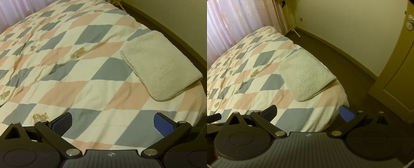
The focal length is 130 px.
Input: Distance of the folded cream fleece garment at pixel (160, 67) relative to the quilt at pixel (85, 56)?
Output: approx. 35.3 cm
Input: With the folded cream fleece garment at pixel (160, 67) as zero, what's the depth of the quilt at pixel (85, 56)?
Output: approx. 17.2 cm
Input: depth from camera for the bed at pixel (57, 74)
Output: approx. 59.5 cm
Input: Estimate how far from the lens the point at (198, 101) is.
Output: approx. 40.8 cm
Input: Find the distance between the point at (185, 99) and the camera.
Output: approx. 42.1 cm
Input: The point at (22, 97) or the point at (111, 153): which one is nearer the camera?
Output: the point at (111, 153)
